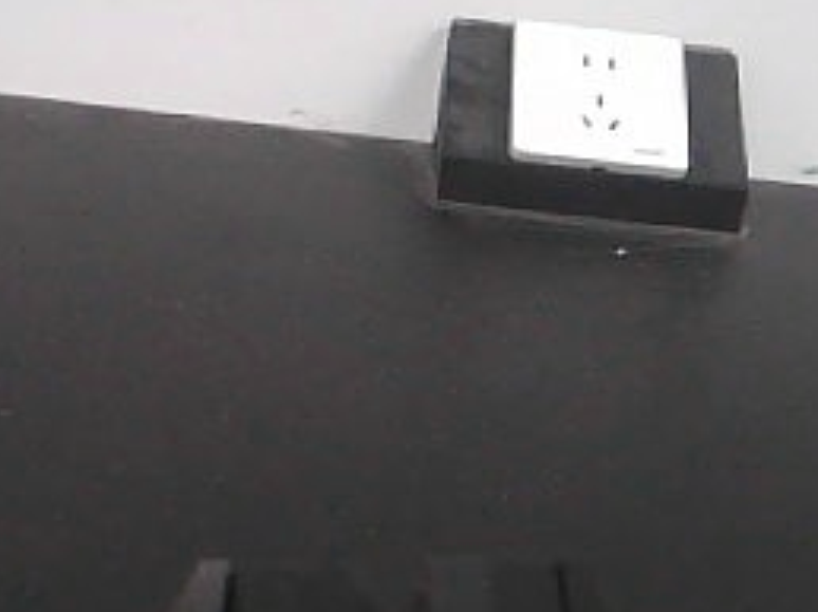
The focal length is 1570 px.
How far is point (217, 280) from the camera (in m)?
0.617
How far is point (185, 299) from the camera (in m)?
0.597
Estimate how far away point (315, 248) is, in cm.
66.1
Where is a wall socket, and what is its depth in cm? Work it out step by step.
Position in the image: (597, 96)
Opposite edges: (511, 89), (687, 109)
Apparent span = sqrt((687 - 511)**2 + (109 - 89)**2) = 177 px
Actual span ~ 8.6 cm
Distance = focal length * actual span / apparent span = 1570 * 8.6 / 177 = 76.3 cm
